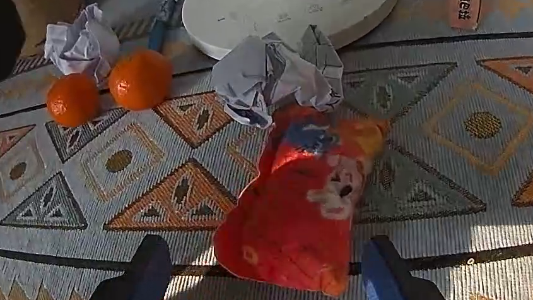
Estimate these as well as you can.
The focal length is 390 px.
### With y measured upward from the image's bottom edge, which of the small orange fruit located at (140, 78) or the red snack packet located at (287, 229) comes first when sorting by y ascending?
the red snack packet

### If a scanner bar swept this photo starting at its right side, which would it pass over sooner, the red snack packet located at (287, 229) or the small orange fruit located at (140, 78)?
the red snack packet

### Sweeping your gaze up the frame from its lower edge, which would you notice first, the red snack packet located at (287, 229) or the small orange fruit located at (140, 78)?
the red snack packet

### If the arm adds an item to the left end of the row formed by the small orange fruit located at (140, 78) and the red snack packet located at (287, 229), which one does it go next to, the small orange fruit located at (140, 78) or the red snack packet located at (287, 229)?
the small orange fruit

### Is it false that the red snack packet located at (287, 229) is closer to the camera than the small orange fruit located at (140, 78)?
no

